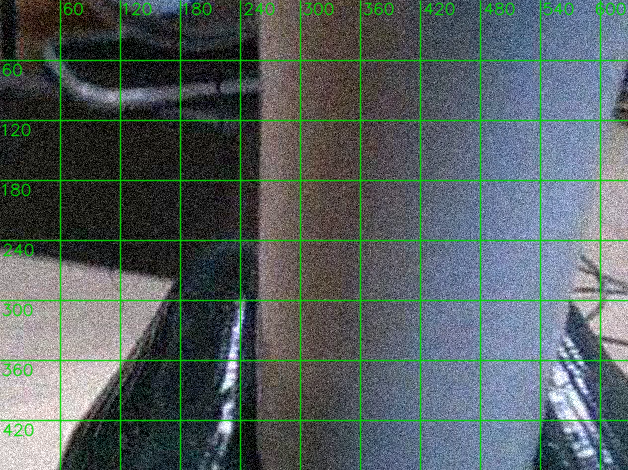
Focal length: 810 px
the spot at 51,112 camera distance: 103.3 centimetres.
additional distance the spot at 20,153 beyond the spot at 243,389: 100.8 centimetres.
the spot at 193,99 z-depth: 105.9 centimetres.
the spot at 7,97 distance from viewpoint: 102.7 centimetres.
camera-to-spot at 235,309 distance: 6.9 centimetres.
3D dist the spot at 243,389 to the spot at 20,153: 108.7 centimetres.
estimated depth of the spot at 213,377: 6.3 centimetres.
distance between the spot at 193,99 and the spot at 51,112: 18.6 centimetres.
